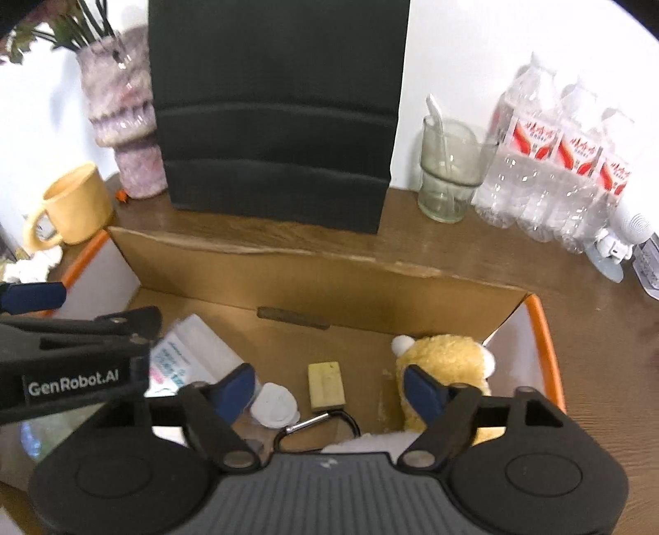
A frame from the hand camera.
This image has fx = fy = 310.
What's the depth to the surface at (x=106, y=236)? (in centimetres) 19.5 centimetres.
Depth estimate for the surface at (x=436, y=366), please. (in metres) 0.156 metres.
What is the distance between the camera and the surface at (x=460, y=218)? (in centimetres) 32.8 centimetres.
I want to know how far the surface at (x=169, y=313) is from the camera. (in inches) 9.2 inches.
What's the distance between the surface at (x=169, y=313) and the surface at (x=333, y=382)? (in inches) 5.9 inches.
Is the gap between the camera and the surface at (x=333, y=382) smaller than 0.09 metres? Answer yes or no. No.
